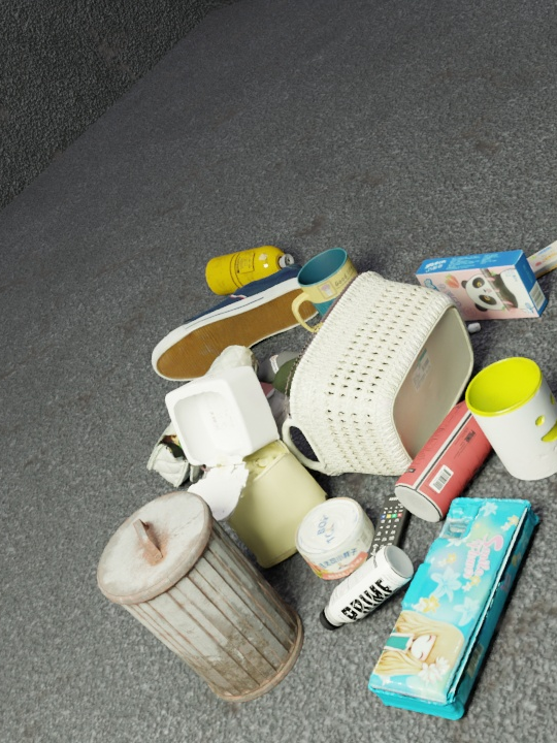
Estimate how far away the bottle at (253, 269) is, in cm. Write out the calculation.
Edges: (207, 285), (281, 250)
True span ~ 14.2 cm
Span in the image = sqrt((281 - 207)**2 + (285 - 250)**2) = 82 px
Focal length ~ 950 px
Depth = focal length * true span / span in the image = 950 * 14.2 / 82 = 164.5 cm
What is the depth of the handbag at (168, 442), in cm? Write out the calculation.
Edges: (240, 346), (170, 485)
True span ~ 21.8 cm
Span in the image = sqrt((240 - 170)**2 + (485 - 346)**2) = 156 px
Depth = focal length * true span / span in the image = 950 * 21.8 / 156 = 132.8 cm
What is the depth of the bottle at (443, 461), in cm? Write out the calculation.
Edges: (478, 423), (410, 512)
True span ~ 12.4 cm
Span in the image = sqrt((478 - 410)**2 + (512 - 423)**2) = 112 px
Depth = focal length * true span / span in the image = 950 * 12.4 / 112 = 105.2 cm
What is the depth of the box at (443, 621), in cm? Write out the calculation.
Edges: (493, 498), (411, 710)
True span ~ 21.8 cm
Span in the image = sqrt((493 - 411)**2 + (710 - 498)**2) = 227 px
Depth = focal length * true span / span in the image = 950 * 21.8 / 227 = 91.2 cm
